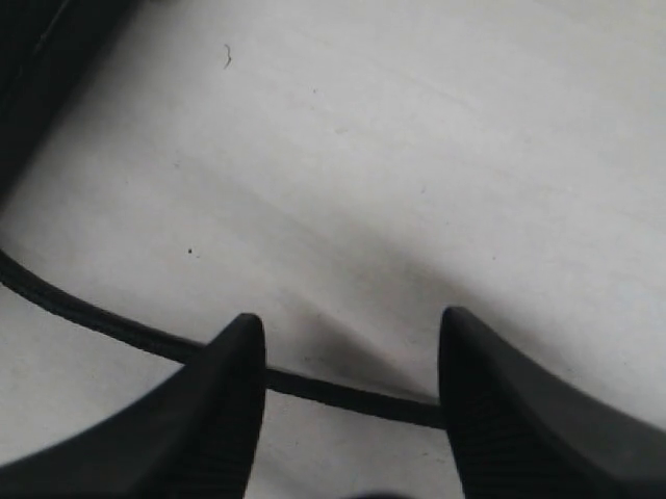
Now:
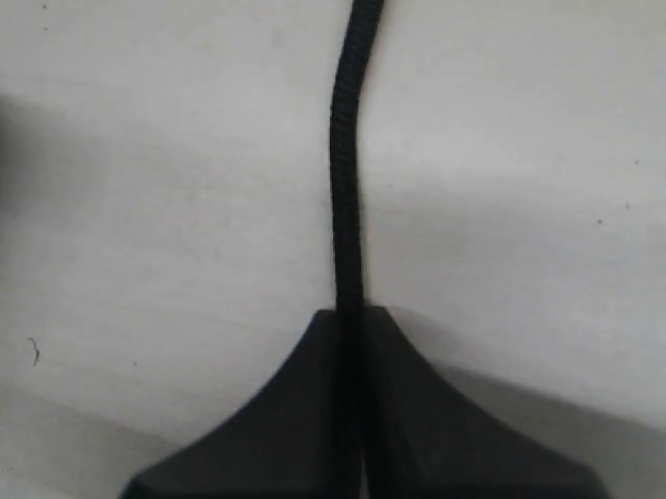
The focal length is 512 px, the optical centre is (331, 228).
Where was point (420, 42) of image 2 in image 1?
out of view
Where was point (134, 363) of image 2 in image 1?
[312, 88]
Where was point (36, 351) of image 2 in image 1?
[230, 57]
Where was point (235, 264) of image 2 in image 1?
[424, 28]
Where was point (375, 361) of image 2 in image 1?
on the gripper
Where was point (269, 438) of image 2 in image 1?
on the gripper
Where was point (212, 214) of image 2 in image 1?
out of view
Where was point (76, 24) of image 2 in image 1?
out of view
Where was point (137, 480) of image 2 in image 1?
on the gripper
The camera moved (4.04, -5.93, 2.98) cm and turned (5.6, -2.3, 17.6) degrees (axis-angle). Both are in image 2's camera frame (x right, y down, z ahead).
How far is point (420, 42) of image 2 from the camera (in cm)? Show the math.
Same point in image 1: out of view, so can't triangulate
Depth: about 11.9 cm
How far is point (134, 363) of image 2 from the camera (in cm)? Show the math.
Same point in image 1: (312, 88)
Lens distortion: small
Without the rotation = (312, 88) rotated by (-5.6, 2.3, -17.6) degrees = (299, 149)
Shift in y = 149 - 363 = -214 px
Pixels from centre = 149 - 228 = -79 px
Depth = (focal length * move down - pixels from centre * move ahead) / shift = (512 * (-5.93) - (-79) * 2.98) / (-214) = (-3036.16 - (-235.42)) / (-214) = -2800.74 / (-214) = 13.1 cm
